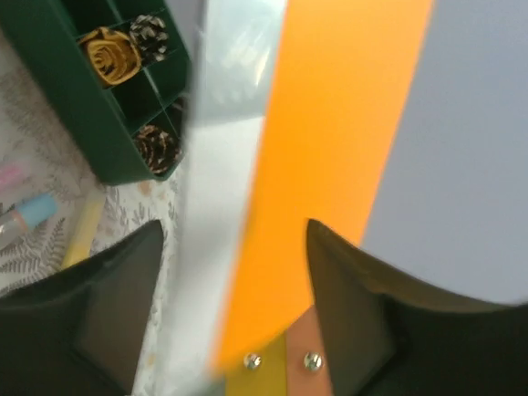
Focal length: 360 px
What is the lateral distance, with direction, from the gripper tips to the yellow highlighter?
Left by 16.8 cm.
Relative to my fingertips, how far to the side is the small green case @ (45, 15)?
Left by 18.4 cm.
how far do I still have to push forward to be even with the small green case
25.9 cm.
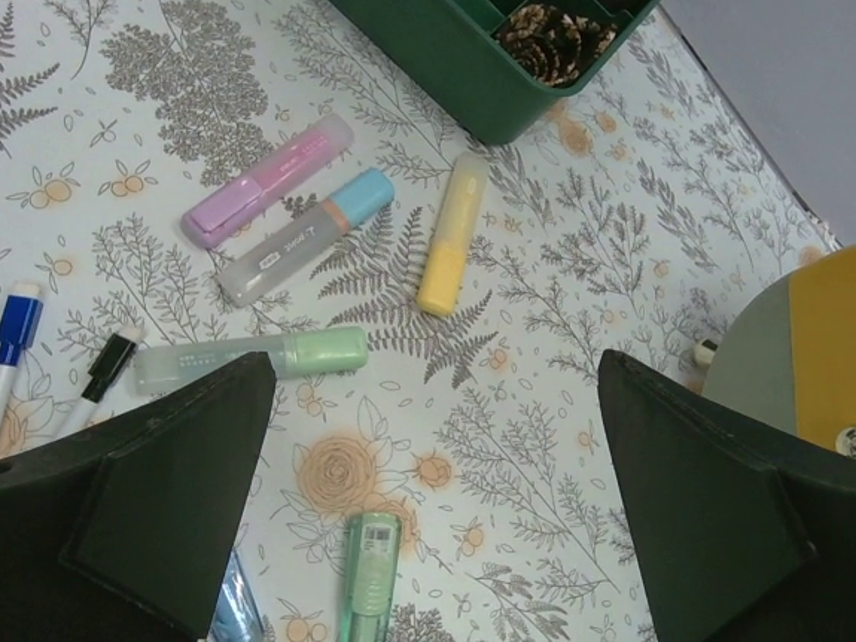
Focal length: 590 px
What is the lateral distance, with direction, from the gripper tips to the small green case @ (433, 12)?
Left by 0.3 cm.
Relative to my fingertips, how far to the side is the yellow highlighter @ (444, 273)?
Right by 0.3 cm.
how far do I still have to push forward to be even with the small green case @ (433, 12)
26.9 cm.
